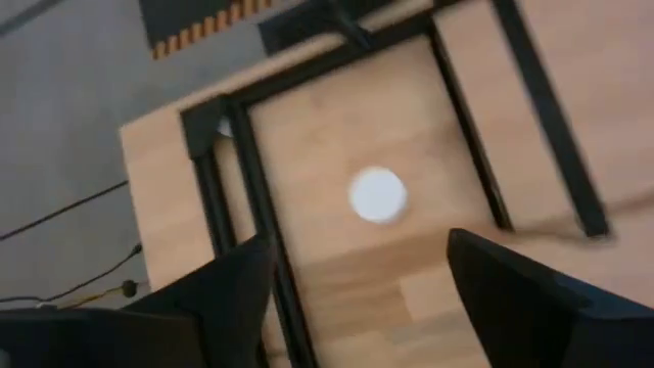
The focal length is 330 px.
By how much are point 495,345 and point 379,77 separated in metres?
0.307

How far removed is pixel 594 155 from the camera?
25.5 cm

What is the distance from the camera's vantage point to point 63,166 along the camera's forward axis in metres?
1.520

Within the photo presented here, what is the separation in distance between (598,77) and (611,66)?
11mm

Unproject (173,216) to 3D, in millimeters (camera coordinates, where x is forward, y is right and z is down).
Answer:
(383, -182, 34)

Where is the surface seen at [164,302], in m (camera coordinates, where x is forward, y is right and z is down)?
(0.061, -0.031, 0.021)

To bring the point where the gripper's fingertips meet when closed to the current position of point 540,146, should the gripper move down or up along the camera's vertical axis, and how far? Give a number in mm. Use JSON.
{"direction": "up", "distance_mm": 52}

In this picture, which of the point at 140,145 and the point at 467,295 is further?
the point at 140,145

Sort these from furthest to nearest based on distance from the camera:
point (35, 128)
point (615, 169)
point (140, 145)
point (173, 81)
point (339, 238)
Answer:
1. point (35, 128)
2. point (173, 81)
3. point (140, 145)
4. point (339, 238)
5. point (615, 169)

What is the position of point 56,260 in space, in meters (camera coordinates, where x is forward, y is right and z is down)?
(1.469, -1.227, 0.327)

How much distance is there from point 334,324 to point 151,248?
231 mm

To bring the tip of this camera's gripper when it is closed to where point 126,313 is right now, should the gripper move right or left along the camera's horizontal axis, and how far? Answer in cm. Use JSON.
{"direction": "left", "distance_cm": 3.6}

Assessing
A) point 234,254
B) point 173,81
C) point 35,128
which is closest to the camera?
point 234,254

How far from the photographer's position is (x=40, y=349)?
1.44 inches

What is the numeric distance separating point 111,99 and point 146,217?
139.7 cm

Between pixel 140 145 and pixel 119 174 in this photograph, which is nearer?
pixel 140 145

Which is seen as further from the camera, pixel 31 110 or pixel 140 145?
pixel 31 110

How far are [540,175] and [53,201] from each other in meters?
1.920

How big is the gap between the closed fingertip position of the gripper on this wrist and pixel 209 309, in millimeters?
58

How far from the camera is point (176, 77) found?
4.588 feet

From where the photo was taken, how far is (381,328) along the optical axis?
0.326 m

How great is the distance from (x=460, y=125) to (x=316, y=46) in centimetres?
17.1

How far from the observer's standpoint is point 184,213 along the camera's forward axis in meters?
0.380

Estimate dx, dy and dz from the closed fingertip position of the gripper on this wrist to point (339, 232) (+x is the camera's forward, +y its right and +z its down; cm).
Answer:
(23.3, 0.0, 2.8)

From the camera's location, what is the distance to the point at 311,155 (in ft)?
1.171

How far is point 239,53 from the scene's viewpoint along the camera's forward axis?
132.6 cm

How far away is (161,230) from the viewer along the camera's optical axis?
0.386m
